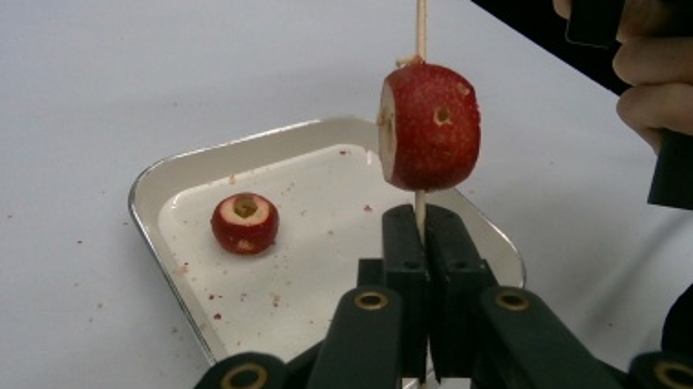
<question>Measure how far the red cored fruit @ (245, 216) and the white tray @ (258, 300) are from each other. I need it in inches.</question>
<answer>Roughly 1.5in.</answer>
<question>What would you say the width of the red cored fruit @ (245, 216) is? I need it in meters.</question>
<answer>Close to 0.028m.</answer>
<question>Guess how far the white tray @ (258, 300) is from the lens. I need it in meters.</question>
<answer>It's about 0.169m away.</answer>
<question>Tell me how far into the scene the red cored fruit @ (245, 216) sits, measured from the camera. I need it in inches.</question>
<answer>Around 7.0in.</answer>
